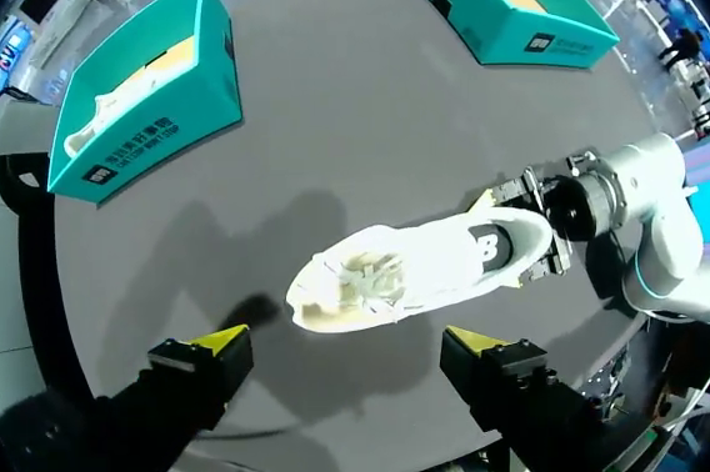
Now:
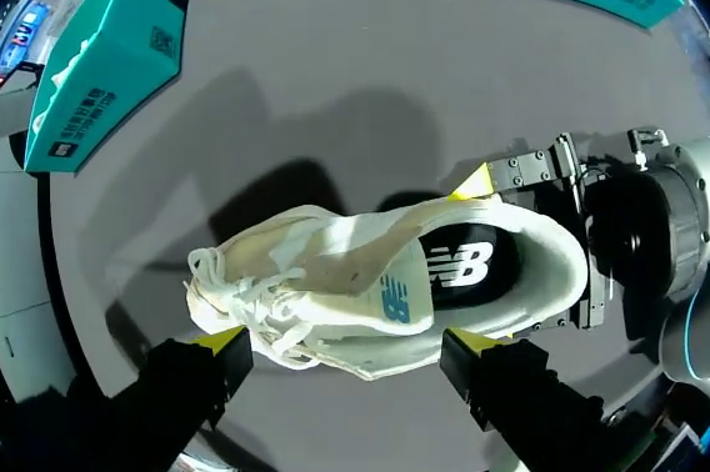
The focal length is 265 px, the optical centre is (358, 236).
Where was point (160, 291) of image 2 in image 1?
[226, 311]
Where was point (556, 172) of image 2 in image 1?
[526, 189]
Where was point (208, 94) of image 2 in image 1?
[277, 141]
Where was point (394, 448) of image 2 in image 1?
[447, 415]
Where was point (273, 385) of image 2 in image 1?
[346, 376]
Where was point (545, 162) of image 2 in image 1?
[519, 185]
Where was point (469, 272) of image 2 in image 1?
[487, 253]
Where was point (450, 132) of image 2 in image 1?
[459, 174]
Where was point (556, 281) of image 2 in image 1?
[537, 239]
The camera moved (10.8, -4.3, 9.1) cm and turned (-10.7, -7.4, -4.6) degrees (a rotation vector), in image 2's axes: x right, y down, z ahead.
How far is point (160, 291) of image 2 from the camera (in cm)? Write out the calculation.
In image 1: (226, 311)
Lens distortion: too large to triangulate
Depth ~ 26.0 cm
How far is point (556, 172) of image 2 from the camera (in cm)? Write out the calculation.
In image 1: (526, 189)
Lens distortion: too large to triangulate
Depth ~ 13.3 cm
